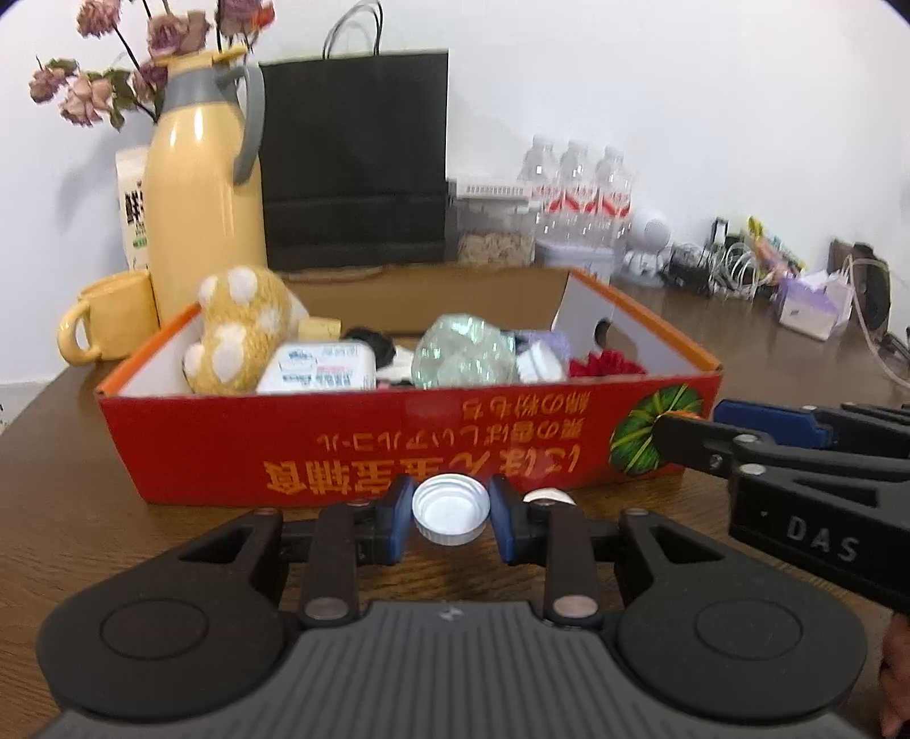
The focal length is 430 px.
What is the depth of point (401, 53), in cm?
41.7
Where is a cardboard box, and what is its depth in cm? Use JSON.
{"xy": [248, 450], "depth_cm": 17.6}
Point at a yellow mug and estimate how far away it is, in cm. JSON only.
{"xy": [115, 311], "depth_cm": 33.7}
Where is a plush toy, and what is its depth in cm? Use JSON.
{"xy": [251, 311], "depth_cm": 24.4}
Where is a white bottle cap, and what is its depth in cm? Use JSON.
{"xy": [450, 506], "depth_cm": 12.8}
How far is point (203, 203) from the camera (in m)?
0.338
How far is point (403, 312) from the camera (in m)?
0.393
